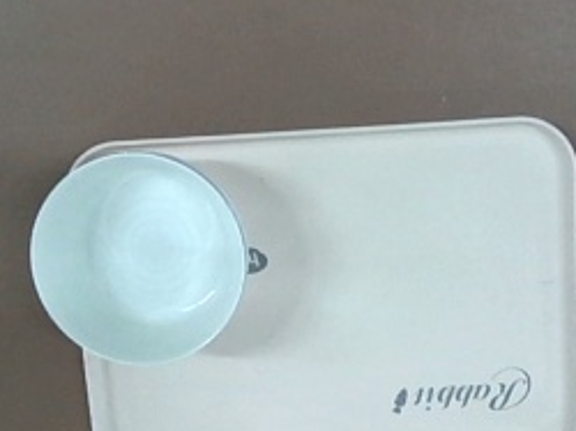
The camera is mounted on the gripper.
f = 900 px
Question: I need the width of the white cup @ x=141, y=254. Answer in centimetres.
Answer: ~12.1 cm

Question: What's the range from the camera to the white cup @ x=141, y=254? Answer in centimetres.
Answer: ~53.8 cm

